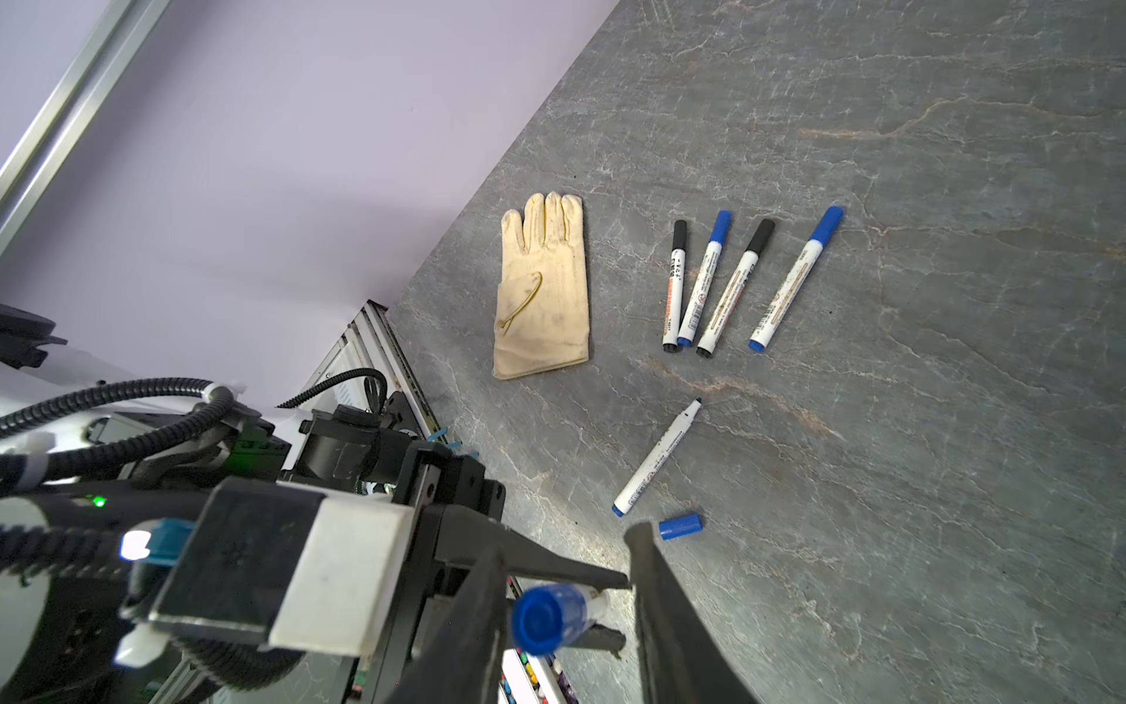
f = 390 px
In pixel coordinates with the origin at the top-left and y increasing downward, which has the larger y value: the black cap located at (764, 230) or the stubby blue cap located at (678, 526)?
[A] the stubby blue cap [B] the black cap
[A]
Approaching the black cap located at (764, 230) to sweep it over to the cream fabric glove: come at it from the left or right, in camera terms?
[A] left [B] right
[B]
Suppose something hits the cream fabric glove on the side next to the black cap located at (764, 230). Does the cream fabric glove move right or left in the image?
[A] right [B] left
[B]
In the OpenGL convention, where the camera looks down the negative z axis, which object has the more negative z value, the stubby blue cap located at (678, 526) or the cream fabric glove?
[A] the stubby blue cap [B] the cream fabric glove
[B]
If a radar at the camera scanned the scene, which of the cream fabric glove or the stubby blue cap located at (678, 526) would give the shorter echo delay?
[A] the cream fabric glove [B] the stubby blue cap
[B]
